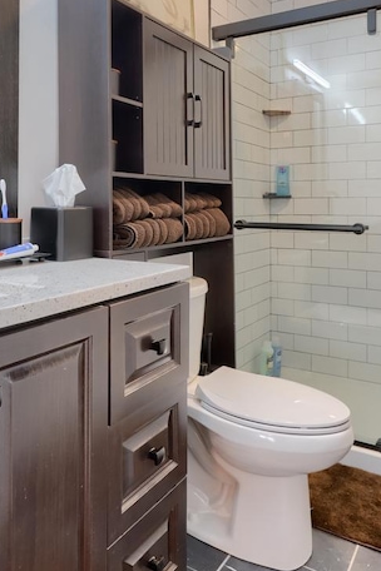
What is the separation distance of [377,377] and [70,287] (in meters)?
1.94

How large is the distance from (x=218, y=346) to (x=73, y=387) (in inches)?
58.4

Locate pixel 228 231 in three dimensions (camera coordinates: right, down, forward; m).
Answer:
(0.17, -0.26, 2.29)

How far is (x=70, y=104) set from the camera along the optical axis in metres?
1.56

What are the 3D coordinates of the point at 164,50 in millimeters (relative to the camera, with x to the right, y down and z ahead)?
(-92, -854, 1712)

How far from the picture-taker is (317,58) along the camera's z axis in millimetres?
2456

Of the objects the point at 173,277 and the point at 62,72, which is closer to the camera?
the point at 173,277

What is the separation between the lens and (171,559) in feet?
4.78

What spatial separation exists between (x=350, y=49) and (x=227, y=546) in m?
2.13

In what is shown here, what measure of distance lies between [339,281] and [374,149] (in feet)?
2.22

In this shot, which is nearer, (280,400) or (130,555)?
(130,555)

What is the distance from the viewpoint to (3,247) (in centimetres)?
138

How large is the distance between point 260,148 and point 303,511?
167 centimetres

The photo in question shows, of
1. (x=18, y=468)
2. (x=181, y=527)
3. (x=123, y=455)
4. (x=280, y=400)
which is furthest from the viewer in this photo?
(x=280, y=400)

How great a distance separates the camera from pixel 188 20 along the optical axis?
84.6 inches

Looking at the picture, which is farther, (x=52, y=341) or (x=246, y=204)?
(x=246, y=204)

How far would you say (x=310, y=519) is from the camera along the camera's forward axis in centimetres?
198

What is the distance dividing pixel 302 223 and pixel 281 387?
105 centimetres

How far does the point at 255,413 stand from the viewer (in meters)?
1.72

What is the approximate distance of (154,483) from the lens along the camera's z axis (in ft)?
4.34

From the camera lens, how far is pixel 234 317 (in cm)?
255

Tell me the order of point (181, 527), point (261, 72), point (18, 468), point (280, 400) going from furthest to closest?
point (261, 72), point (280, 400), point (181, 527), point (18, 468)

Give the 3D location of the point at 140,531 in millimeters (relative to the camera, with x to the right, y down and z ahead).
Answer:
(-117, 528, 1289)
